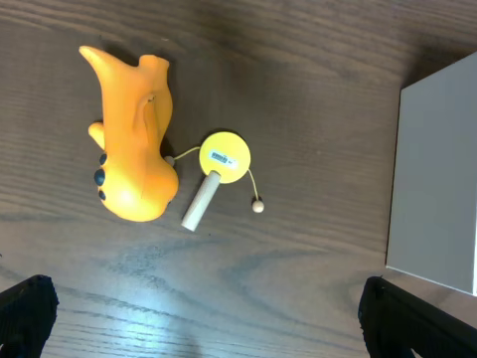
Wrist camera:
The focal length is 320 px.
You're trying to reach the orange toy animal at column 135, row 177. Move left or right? My answer: left.
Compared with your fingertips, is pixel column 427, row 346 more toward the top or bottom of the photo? Pixel column 427, row 346 is closer to the bottom edge than the fingertips.
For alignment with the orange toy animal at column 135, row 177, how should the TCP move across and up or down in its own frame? Shift 52 mm to the left and 37 mm down.
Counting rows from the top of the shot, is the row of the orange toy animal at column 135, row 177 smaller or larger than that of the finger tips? The row number is smaller for the orange toy animal at column 135, row 177.
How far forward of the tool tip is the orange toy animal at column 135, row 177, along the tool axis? Close to 156 mm.
